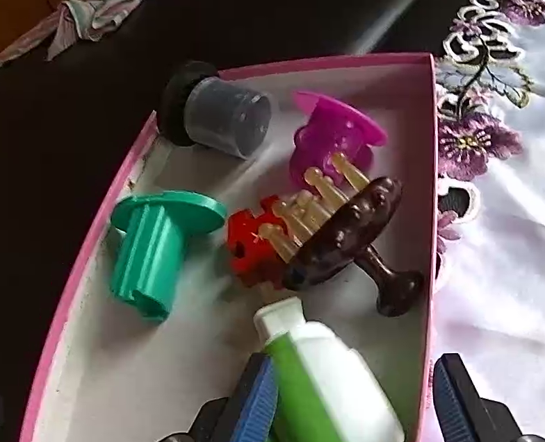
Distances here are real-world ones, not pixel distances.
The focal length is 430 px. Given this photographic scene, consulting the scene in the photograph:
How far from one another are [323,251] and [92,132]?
0.314 metres

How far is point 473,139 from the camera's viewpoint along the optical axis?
22.4 centimetres

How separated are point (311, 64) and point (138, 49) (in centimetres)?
28.6

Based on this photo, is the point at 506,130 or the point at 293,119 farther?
the point at 293,119

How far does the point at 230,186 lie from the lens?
25.9cm

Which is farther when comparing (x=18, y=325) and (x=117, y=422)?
(x=18, y=325)

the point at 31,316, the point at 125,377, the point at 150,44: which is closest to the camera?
the point at 125,377

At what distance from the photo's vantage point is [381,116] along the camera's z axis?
252mm

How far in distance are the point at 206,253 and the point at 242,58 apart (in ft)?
0.680

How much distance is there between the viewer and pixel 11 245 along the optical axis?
328mm

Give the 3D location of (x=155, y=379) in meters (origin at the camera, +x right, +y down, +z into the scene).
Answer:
(-0.062, 0.078, 0.201)

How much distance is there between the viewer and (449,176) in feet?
0.706

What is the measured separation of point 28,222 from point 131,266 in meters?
0.201

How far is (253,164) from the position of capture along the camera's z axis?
0.264m

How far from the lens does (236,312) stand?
0.207m

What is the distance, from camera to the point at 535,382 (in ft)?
0.476

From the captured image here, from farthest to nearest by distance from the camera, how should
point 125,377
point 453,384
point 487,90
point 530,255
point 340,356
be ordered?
point 487,90 → point 125,377 → point 530,255 → point 340,356 → point 453,384

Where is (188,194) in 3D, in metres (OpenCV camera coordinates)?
(-0.044, -0.014, 0.217)

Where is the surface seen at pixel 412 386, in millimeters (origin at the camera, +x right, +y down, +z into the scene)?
(55, 67, 157)

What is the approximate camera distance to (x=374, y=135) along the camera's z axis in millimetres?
207

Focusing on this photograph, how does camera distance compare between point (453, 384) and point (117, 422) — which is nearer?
point (453, 384)

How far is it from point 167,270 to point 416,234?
0.125 metres

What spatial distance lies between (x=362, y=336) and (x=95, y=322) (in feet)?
0.504
